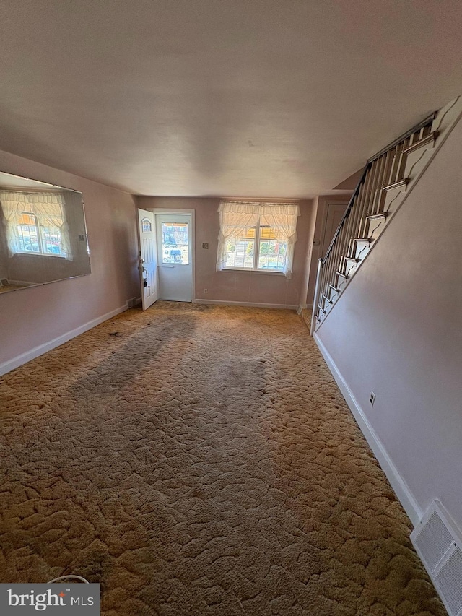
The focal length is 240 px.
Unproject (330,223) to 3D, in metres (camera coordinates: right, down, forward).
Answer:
(1.87, -1.59, 4.61)

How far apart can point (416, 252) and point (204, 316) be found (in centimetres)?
369

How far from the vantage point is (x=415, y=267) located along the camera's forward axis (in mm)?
1549

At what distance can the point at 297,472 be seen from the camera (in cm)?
166

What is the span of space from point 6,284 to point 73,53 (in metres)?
2.38

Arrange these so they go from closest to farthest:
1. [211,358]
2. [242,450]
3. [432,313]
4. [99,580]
1. [99,580]
2. [432,313]
3. [242,450]
4. [211,358]

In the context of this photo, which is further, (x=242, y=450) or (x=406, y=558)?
(x=242, y=450)

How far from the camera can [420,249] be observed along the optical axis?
59.5 inches

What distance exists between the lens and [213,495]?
1489mm

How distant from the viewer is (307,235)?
16.4 ft

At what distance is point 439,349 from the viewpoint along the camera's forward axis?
1.29 metres

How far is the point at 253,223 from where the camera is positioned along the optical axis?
5.01 m

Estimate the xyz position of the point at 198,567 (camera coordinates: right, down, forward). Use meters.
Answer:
(-0.15, 1.23, 1.16)

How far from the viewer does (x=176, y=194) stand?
4762mm

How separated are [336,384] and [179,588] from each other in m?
2.17

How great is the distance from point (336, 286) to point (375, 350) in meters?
1.29

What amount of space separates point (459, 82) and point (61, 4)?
1.76 metres

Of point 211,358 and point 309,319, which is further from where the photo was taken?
point 309,319

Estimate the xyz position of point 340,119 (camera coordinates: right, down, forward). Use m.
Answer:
(0.72, -1.24, 1.61)

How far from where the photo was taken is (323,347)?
3.38 meters

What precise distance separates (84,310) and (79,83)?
3.17 metres

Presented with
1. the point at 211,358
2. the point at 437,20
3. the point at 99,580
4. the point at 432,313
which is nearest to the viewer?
the point at 437,20
